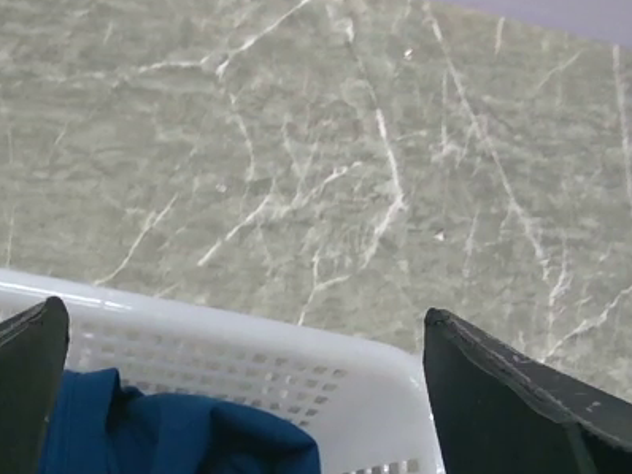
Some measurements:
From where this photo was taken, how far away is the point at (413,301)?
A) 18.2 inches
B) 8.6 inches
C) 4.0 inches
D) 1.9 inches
A
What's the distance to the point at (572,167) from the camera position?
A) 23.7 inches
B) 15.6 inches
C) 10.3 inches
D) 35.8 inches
A
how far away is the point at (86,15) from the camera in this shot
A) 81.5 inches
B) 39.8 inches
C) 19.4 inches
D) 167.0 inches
C
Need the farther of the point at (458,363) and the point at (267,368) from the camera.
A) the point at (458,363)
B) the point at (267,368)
B
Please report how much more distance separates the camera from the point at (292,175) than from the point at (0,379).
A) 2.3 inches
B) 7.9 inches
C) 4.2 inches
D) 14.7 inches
D
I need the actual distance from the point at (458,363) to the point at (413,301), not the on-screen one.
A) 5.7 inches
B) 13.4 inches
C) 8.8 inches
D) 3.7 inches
B
